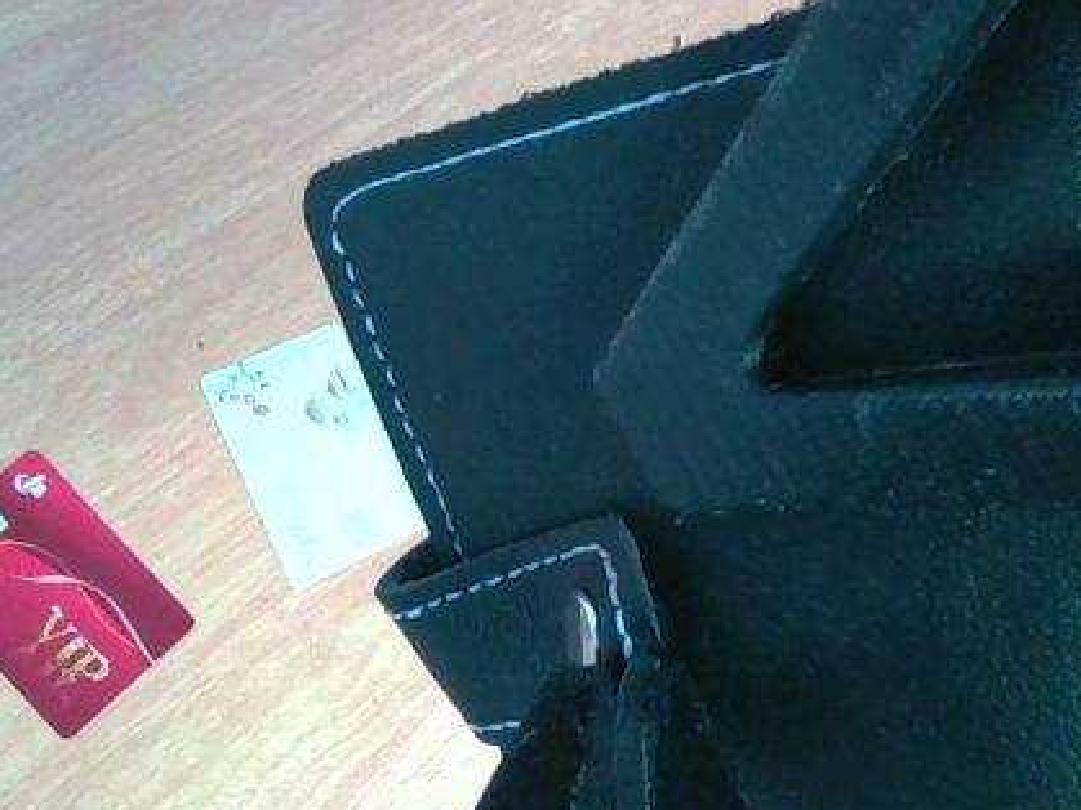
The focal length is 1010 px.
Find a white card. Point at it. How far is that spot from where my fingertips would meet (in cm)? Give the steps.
Where the fingertips would meet: pixel (615, 718), depth ≈ 9.5 cm
White card: pixel (292, 408), depth ≈ 37.2 cm
Forward = object depth - fingertip depth = 37.2 - 9.5 = 27.7 cm
Right of the fingertips ≈ -11.7 cm
Down from the fingertips ≈ -1.6 cm
Straight-line distance = √(forward² + right² + down²) = √(27.7² + (-11.7)² + (-1.6)²) = 30.1 cm
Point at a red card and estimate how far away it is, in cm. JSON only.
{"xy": [24, 563], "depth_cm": 33.9}
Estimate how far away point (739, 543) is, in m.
0.086
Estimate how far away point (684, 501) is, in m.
0.083
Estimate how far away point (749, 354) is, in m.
0.076
